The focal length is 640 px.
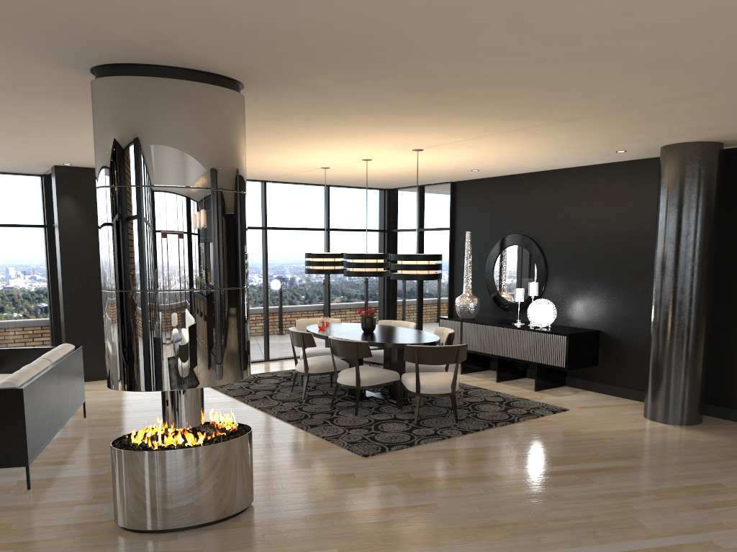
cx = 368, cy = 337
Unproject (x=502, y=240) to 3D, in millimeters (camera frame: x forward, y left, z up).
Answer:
(8785, -1856, 1335)

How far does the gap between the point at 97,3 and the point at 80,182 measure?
5.89 metres

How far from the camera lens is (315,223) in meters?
10.1

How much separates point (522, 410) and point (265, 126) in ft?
12.8

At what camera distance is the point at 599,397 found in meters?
7.48

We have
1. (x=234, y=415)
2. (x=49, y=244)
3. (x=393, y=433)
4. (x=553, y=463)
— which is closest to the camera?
(x=234, y=415)

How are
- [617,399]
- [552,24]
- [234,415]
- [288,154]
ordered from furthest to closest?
[617,399], [288,154], [234,415], [552,24]

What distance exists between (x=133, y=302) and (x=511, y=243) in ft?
20.0

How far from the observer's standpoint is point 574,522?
4.07m

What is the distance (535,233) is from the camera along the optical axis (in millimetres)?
8343

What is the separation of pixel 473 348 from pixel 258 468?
4323 millimetres

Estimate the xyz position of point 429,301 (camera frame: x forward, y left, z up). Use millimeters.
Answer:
(10165, -973, 565)

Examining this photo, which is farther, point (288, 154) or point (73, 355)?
point (288, 154)

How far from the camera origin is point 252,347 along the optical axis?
9682 mm

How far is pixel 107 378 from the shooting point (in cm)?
383

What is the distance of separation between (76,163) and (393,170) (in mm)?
3870

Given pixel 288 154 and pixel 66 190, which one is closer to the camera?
pixel 288 154

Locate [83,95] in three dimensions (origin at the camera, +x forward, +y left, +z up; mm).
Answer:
(4236, 1903, 1608)

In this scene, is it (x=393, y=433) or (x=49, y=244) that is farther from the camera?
(x=49, y=244)

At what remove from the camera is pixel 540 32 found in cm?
297

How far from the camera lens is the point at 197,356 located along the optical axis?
12.5ft

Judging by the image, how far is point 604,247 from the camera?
7.53 metres

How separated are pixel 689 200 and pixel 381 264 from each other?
315 cm
